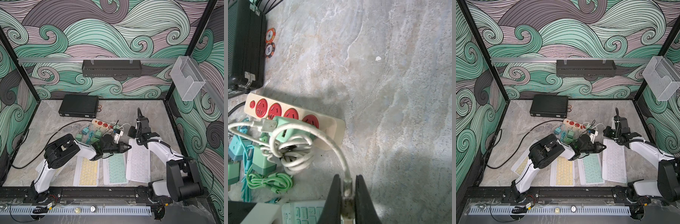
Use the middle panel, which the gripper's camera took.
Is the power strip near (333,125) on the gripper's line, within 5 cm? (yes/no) yes
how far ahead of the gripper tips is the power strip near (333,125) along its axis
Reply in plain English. The remaining forward travel before the fingers are even with the power strip near (333,125) is 9.4 cm.
